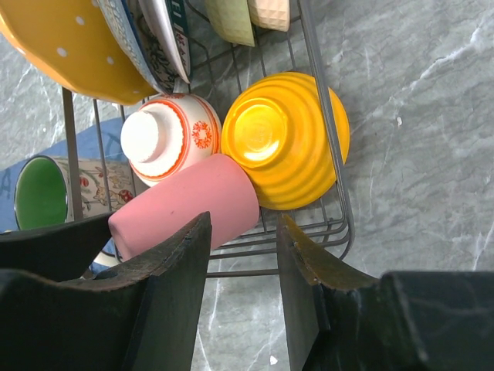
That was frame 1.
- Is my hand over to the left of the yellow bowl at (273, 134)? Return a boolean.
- True
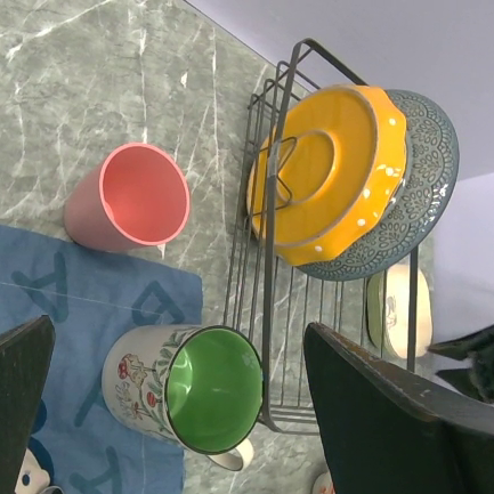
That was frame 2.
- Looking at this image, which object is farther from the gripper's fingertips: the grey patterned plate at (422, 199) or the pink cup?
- The grey patterned plate.
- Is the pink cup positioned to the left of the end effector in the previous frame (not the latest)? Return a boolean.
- True
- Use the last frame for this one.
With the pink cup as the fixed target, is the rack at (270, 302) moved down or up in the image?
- Up.
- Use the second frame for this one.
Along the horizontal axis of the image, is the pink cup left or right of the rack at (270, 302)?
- Left.
